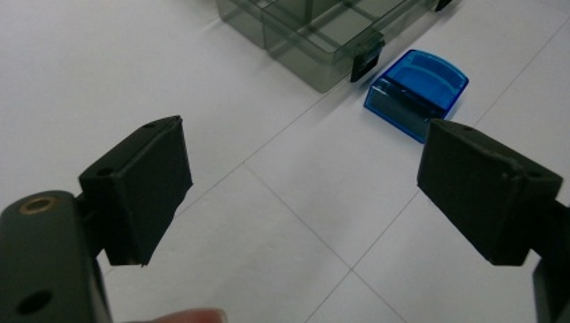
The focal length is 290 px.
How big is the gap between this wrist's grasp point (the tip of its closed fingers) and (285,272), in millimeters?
86

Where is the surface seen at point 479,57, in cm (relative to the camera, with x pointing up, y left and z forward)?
(8.5, -15.8, 23.6)

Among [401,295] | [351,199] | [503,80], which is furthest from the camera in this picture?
[503,80]

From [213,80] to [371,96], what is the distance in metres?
0.120

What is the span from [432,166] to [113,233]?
0.094 m

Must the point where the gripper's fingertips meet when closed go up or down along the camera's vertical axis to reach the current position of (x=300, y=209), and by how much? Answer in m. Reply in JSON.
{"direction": "down", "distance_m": 0.034}

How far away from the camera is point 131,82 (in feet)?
0.746

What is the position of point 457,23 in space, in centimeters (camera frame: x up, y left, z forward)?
(12.2, -15.2, 25.5)

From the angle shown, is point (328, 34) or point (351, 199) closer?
point (351, 199)

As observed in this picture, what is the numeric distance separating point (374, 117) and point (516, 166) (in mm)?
147

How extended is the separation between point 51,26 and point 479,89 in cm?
36.4

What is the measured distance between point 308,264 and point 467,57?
8.25 inches

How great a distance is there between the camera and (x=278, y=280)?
160 mm

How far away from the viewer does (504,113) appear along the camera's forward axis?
0.689ft

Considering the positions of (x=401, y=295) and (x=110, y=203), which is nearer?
(x=110, y=203)

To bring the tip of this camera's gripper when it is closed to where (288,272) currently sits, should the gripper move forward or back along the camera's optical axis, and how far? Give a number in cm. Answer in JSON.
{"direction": "forward", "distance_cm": 5.4}

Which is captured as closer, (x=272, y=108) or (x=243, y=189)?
(x=243, y=189)

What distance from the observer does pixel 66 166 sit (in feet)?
0.634

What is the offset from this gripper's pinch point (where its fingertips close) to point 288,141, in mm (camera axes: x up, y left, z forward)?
(9, 3, 93)

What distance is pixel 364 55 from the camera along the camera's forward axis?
20.1 cm

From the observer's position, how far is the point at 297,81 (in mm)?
227

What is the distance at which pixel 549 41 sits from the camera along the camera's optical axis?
0.800ft

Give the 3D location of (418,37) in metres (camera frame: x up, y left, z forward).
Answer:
(0.106, -0.114, 0.247)

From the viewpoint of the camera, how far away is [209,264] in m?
0.164

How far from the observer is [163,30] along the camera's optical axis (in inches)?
10.04

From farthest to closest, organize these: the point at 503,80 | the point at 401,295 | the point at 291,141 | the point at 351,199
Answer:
the point at 503,80
the point at 291,141
the point at 351,199
the point at 401,295

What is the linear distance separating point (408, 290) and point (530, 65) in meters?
0.209
